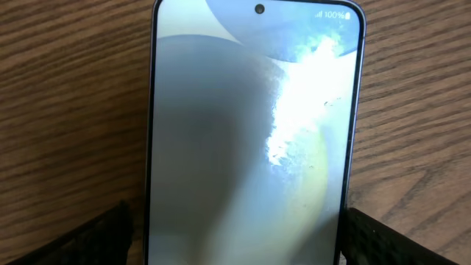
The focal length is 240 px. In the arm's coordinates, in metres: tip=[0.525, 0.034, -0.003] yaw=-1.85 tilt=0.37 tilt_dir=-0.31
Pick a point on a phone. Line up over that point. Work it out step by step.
Phone: at (255, 62)
Where the gripper would land: (233, 217)
Offset right in the picture ≈ 0.007 m
Offset up in the picture ≈ 0.059 m
Picture right, in the arm's axes = (cos(yaw), sin(yaw)) = (cos(-1.85), sin(-1.85)) = (-0.276, -0.961)
Picture up, in the arm's axes = (-sin(yaw), cos(yaw)) = (0.961, -0.276)
Move = offset right · picture right + offset up · picture up = 0.007 · (-0.276, -0.961) + 0.059 · (0.961, -0.276) = (0.055, -0.023) m
New position = tip + move = (0.525, 0.034) + (0.055, -0.023) = (0.580, 0.011) m
Distance to move = √(0.055² + (-0.023)²) = 0.060 m
Lined up to begin with (within 0.02 m)? 0.060 ≥ 0.02, so no
